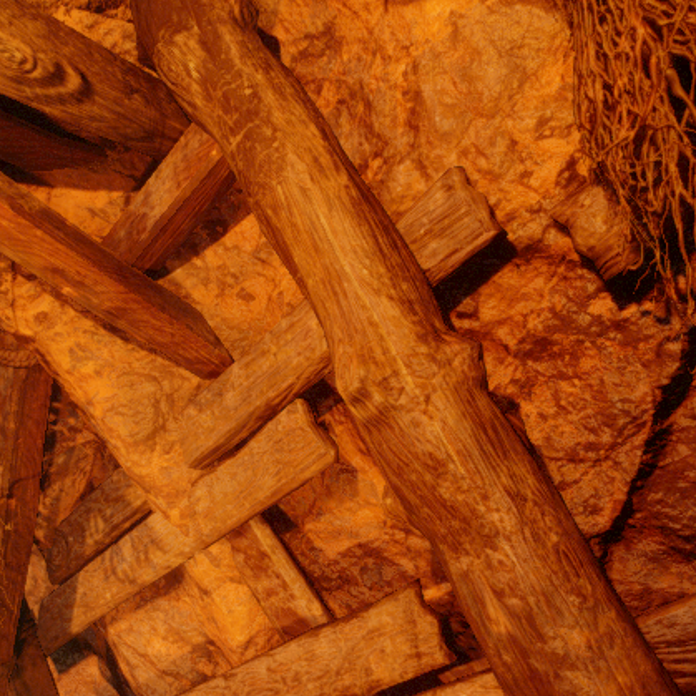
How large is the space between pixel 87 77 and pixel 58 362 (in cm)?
103

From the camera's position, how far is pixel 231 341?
218 cm

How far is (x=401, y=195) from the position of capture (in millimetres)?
1818

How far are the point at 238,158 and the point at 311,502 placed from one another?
1294 millimetres

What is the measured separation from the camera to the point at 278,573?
1.95 meters

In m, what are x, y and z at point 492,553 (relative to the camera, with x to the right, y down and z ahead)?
(0.34, 0.49, 1.22)

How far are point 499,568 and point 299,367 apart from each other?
3.05ft

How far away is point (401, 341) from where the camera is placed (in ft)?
4.50

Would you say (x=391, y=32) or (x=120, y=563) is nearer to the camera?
(x=391, y=32)

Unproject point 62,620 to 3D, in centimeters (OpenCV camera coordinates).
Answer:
(-142, 136, 249)

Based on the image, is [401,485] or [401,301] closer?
[401,485]

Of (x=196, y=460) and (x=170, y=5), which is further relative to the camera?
(x=196, y=460)

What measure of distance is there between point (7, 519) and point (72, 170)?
1.46 m

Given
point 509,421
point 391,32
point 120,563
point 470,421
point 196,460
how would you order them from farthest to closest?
point 120,563 > point 196,460 > point 391,32 > point 509,421 > point 470,421

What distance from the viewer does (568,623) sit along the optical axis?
1.13m

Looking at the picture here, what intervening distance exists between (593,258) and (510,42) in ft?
2.13

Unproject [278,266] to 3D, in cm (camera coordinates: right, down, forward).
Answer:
(-28, -31, 214)

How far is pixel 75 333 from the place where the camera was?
2.06 meters

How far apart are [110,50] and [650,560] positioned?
2.39 metres

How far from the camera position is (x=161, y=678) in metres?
2.42

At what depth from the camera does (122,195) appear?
2.15 meters

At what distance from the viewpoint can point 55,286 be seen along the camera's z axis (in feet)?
6.22

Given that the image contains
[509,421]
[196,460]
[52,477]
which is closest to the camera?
[509,421]
